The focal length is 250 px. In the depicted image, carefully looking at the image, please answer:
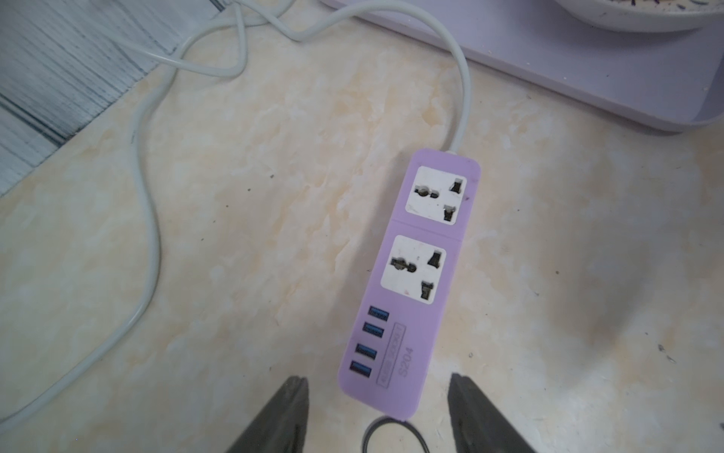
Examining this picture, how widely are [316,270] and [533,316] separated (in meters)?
0.145

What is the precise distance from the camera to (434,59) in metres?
0.220

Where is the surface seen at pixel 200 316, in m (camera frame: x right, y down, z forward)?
(-0.119, 0.059, 0.183)

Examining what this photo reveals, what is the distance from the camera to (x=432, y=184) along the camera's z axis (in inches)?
6.12

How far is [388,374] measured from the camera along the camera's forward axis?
0.429 ft

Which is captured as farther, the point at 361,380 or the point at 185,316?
the point at 185,316

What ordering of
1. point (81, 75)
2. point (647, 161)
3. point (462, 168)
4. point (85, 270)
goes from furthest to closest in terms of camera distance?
point (81, 75), point (85, 270), point (647, 161), point (462, 168)

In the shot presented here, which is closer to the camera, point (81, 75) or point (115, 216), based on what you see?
point (115, 216)

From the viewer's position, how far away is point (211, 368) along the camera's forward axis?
0.172m

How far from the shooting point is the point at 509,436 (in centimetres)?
6.1

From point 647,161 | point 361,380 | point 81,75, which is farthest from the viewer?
point 81,75

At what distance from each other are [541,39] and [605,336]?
21.7 cm

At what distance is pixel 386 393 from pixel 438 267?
0.067 meters

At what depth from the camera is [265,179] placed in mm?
208

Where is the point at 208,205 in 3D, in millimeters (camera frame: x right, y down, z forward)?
(-128, -18, 207)

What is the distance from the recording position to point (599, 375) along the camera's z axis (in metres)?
0.147

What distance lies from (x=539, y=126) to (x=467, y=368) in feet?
0.568

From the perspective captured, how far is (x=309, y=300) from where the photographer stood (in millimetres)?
177

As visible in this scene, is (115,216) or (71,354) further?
(115,216)

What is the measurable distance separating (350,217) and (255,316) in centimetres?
9.5

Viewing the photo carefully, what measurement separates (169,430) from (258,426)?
160 millimetres

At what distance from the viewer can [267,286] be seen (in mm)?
183

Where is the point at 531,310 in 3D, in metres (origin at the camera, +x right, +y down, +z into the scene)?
(0.106, 0.048, 0.160)
